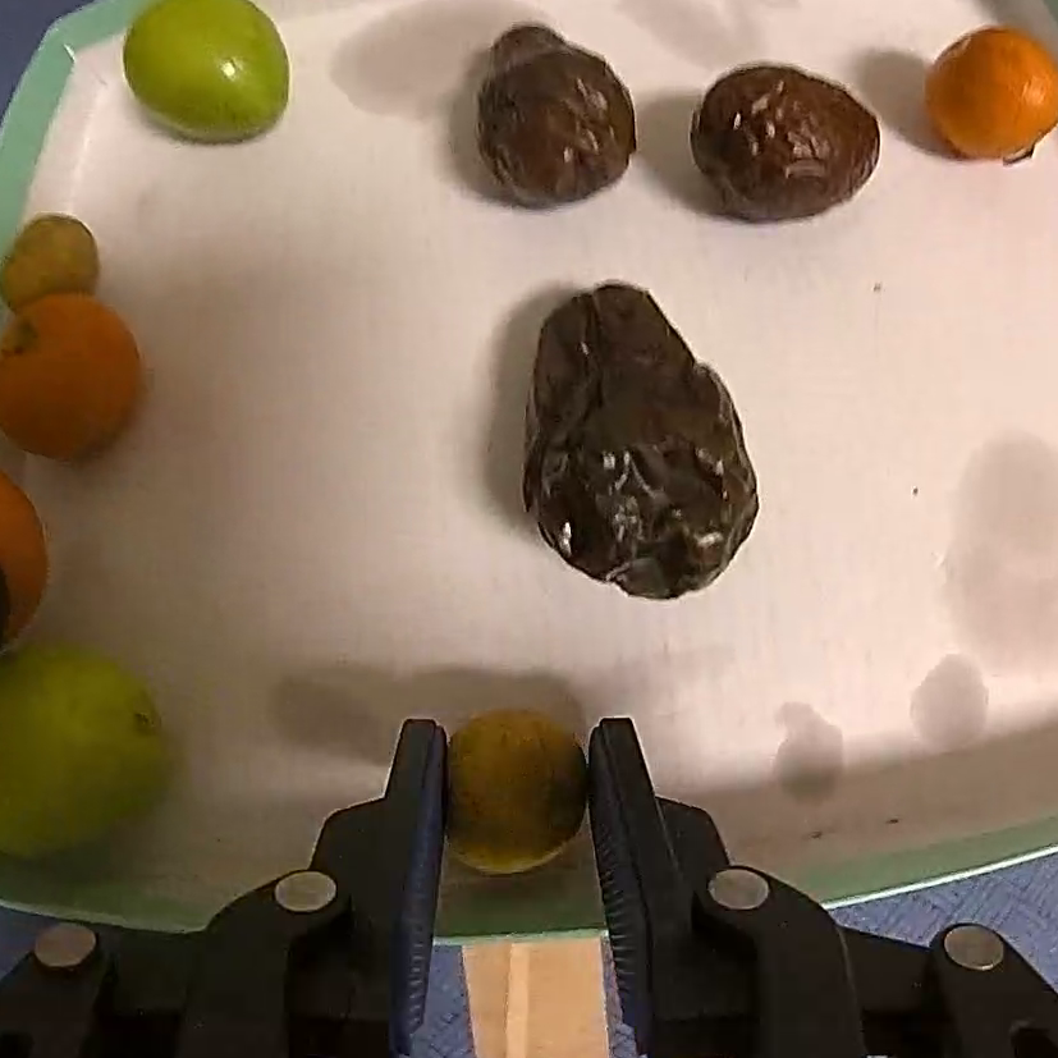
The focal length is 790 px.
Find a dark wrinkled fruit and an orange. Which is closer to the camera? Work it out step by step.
Dark wrinkled fruit: at (642, 490), depth ≈ 11.2 cm
Orange: at (67, 363), depth ≈ 13.8 cm
Comparison: 11.2 < 13.8
Closer: dark wrinkled fruit
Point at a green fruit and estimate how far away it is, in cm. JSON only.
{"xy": [202, 58], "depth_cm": 15.1}
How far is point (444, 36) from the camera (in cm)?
17.7
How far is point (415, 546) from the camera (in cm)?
14.7
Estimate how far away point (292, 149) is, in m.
0.173
